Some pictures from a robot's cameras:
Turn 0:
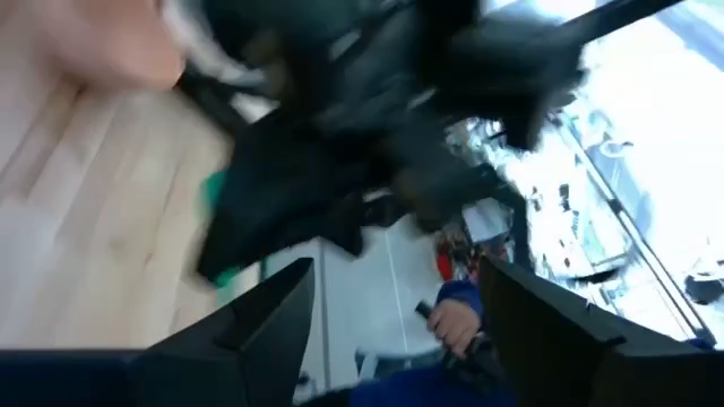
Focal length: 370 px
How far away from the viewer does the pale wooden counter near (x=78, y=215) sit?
~13.6in
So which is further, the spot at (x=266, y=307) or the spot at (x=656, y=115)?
The spot at (x=656, y=115)
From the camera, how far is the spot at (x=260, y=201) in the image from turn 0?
~6.9in
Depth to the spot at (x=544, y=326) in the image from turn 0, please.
~2.9in
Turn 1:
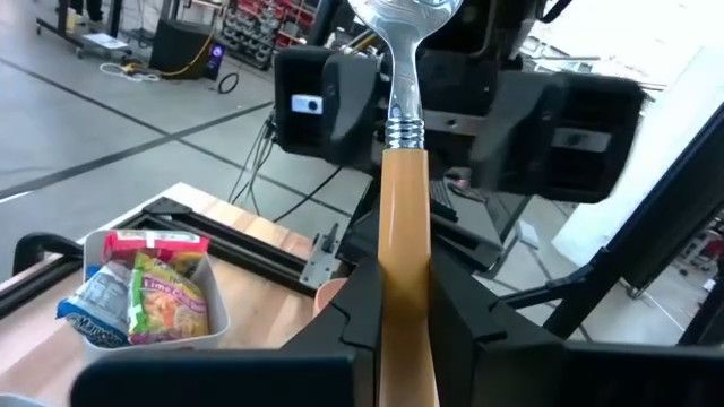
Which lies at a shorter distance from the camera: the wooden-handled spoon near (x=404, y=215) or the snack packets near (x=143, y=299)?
The wooden-handled spoon
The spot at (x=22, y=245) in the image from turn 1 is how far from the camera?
~18.4in
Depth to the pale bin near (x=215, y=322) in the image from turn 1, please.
~17.5in
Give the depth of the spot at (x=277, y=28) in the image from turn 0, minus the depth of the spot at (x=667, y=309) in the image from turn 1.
-145.2in
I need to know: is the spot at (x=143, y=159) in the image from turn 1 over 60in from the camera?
Yes
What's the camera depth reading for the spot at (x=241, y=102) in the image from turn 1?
~174.5in
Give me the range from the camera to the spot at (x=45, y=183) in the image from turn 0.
~12.9in
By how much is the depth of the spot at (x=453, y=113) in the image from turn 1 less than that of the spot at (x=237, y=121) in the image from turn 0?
17.7in
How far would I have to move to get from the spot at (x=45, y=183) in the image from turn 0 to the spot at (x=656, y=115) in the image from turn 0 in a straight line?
~161.3in
